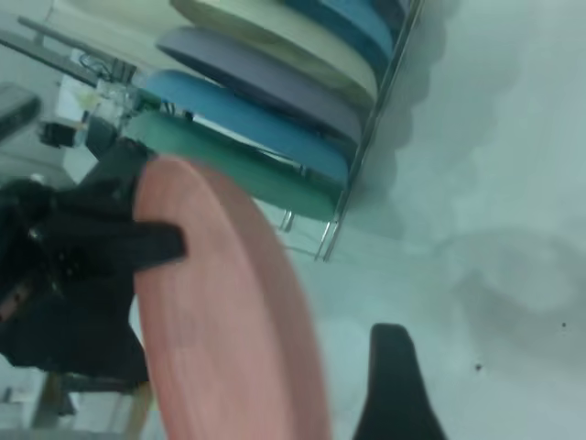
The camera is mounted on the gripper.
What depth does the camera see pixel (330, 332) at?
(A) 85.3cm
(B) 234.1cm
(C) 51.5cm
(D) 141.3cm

(C)

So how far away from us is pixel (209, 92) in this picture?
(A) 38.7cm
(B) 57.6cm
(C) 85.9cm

(A)

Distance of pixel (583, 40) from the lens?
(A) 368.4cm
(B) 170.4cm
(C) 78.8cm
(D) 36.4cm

(D)

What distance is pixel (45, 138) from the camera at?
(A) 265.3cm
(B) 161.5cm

(A)

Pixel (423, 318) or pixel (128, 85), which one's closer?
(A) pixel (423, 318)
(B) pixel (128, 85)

(A)

